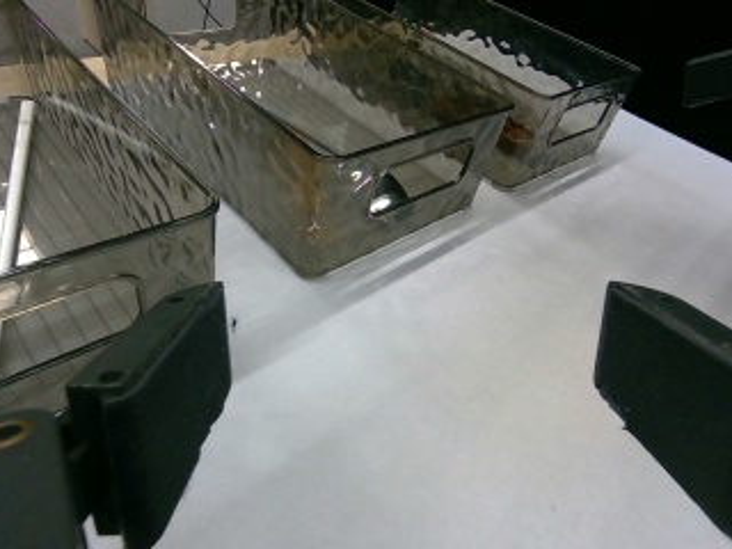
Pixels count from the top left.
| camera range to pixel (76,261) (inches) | 6.0 |
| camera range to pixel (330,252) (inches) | 10.4 |
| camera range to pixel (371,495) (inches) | 7.5 |
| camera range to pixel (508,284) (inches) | 11.7 |
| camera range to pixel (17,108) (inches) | 13.2 |
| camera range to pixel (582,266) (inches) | 12.8 |
